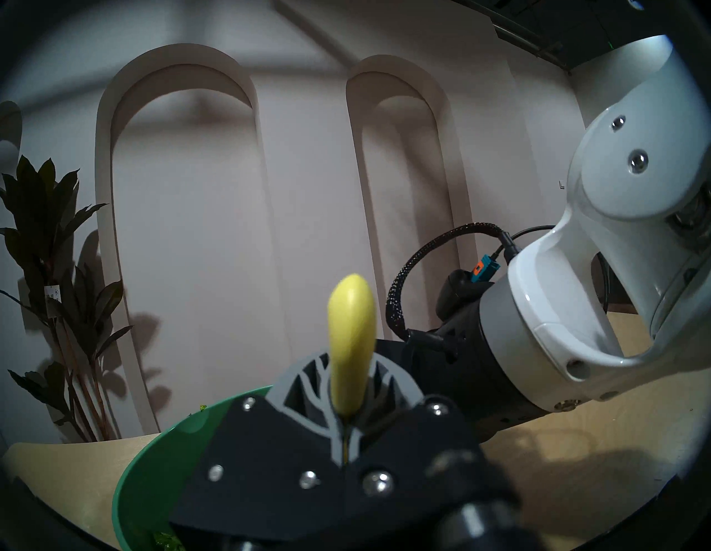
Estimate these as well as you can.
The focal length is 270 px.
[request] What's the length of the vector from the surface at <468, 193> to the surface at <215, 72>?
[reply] 1.75 metres
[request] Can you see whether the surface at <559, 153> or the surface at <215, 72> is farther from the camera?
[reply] the surface at <559, 153>
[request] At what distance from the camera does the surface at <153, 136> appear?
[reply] 1.26 metres
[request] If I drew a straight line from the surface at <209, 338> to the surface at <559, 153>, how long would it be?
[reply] 3.69 metres
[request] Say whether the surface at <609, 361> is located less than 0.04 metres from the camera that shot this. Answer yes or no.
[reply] no
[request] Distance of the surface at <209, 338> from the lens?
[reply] 1.37 metres
